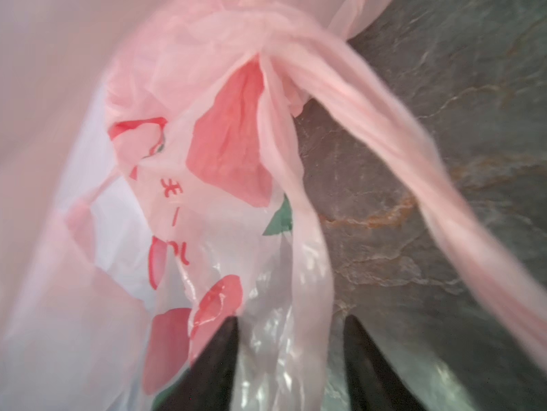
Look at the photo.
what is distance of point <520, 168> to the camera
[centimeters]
6.9
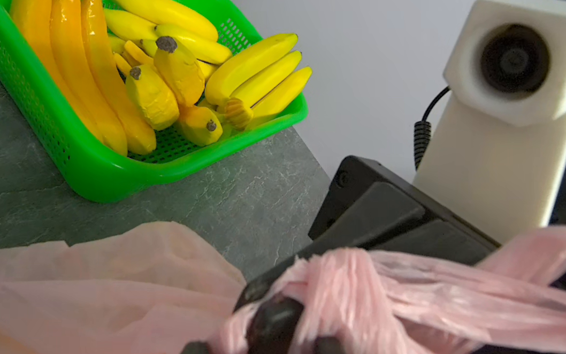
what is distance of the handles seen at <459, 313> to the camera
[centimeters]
9.4
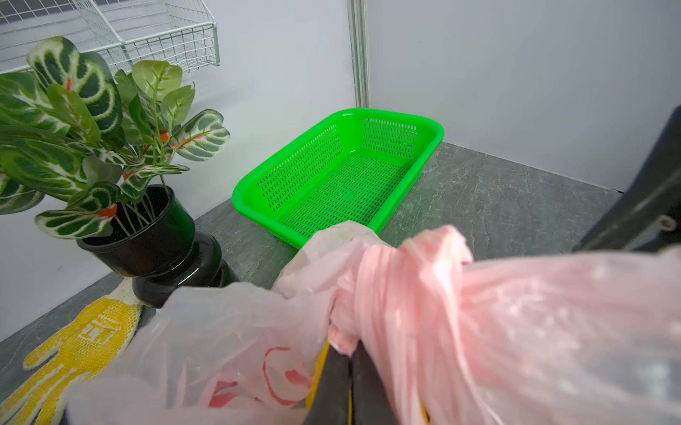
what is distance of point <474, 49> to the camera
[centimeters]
52.2
